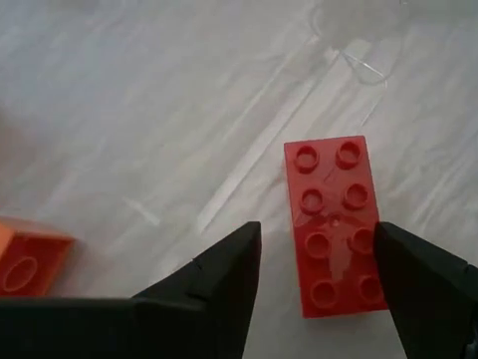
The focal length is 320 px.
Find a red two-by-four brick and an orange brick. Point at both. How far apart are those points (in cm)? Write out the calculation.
Red two-by-four brick: at (336, 224), depth ≈ 11.3 cm
Orange brick: at (12, 253), depth ≈ 11.0 cm
Difference in the image plane ≈ 11.2 cm
Depth difference = 11.3 − 11.0 = 0.3 cm
Straight-line distance = √(difference in the image plane² + depth difference²) = √(11.2² + 0.3²) = 11.2 cm
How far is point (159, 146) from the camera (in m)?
0.146
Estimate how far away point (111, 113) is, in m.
0.150
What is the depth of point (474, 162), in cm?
14.3
